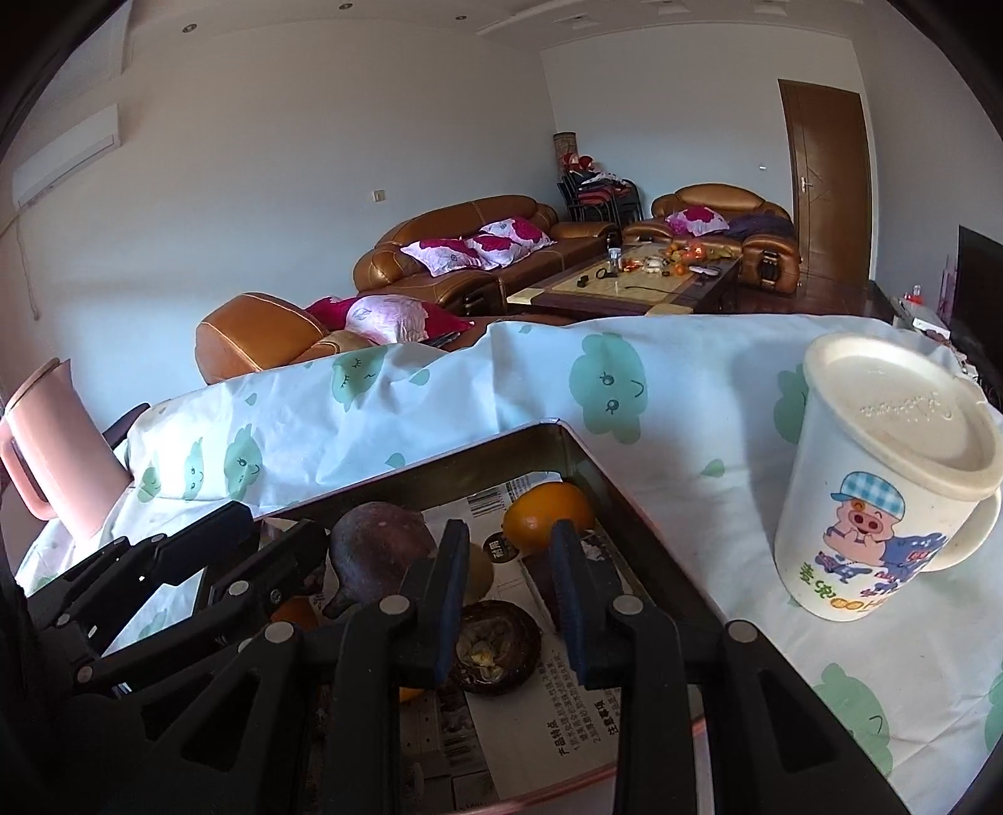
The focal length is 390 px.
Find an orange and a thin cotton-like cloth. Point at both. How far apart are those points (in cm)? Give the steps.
Orange: at (527, 521), depth ≈ 16.3 cm
Thin cotton-like cloth: at (691, 409), depth ≈ 19.4 cm
Offset across the image ≈ 10.6 cm
Depth offset = 19.4 - 16.3 = 3.1 cm
Total distance = √(offset across the image² + depth offset²) = √(10.6² + 3.1²) = 11.0 cm
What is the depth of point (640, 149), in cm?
306.3
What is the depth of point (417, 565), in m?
0.096
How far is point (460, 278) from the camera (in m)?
2.035
